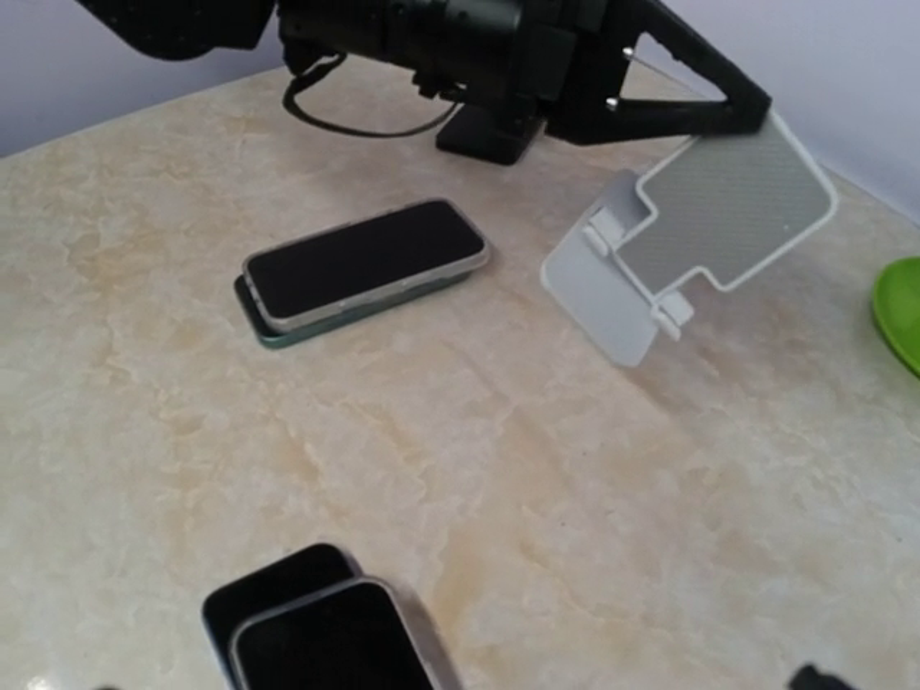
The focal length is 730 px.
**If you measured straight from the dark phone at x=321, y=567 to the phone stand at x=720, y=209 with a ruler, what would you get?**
roughly 23.8 cm

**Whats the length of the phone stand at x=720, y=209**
roughly 12.4 cm

